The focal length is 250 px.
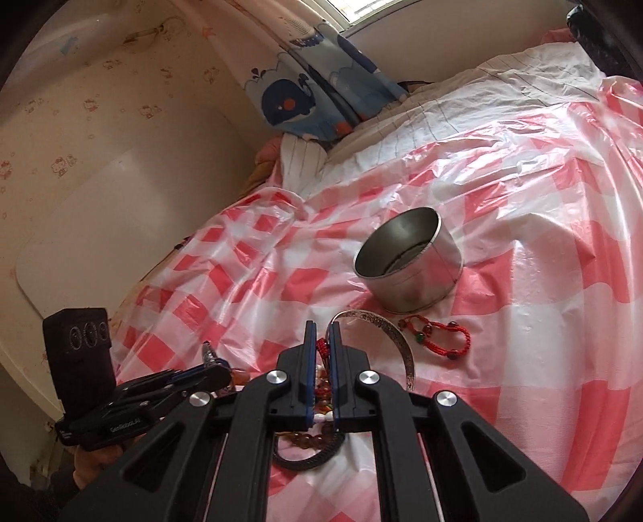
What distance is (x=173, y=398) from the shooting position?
0.132 m

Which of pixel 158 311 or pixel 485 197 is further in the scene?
pixel 158 311

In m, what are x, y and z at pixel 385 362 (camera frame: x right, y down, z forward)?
(0.051, 0.075, 0.186)

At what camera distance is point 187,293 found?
0.437 metres

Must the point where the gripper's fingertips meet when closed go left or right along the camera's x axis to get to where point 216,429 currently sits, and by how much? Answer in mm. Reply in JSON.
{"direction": "left", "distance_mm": 35}

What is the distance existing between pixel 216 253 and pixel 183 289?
114mm

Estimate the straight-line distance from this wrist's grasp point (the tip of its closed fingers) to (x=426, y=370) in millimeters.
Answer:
86

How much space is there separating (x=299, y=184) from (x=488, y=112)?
1.975 ft

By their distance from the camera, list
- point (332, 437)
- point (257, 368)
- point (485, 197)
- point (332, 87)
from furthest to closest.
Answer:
point (332, 87)
point (257, 368)
point (485, 197)
point (332, 437)

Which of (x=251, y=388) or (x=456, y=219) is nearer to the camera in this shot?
(x=251, y=388)

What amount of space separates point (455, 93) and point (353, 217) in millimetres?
574

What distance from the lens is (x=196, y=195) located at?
3.284 feet

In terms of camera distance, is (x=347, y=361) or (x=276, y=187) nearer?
(x=347, y=361)

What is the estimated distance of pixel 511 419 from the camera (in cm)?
8.4

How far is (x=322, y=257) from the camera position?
13.21 inches

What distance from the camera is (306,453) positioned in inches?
6.02

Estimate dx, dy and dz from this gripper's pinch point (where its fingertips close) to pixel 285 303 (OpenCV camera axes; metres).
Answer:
(-0.049, 0.008, 0.183)

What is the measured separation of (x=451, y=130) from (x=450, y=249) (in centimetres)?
43.0

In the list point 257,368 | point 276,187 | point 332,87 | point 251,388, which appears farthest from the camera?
point 332,87

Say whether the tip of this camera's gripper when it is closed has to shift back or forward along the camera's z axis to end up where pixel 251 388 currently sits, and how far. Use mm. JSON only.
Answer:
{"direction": "back", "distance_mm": 57}

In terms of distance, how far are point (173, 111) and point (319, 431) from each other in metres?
1.451

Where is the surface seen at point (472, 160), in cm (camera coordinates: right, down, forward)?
(21.5, -15.7, 28.5)

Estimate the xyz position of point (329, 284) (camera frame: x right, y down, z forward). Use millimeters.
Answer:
(8, 19, 296)

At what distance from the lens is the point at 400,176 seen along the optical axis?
15.66 inches

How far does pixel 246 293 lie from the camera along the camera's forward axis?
0.366 m

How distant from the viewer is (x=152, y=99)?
0.824 meters

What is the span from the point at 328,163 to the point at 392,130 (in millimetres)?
260
